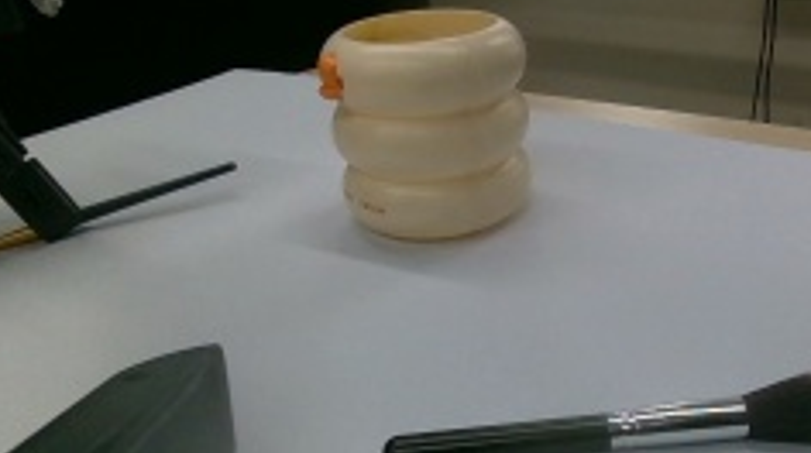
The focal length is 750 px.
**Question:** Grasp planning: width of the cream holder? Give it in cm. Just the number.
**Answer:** 9.4

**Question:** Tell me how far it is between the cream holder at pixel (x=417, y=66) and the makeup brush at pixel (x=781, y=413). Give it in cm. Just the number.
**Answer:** 21.5

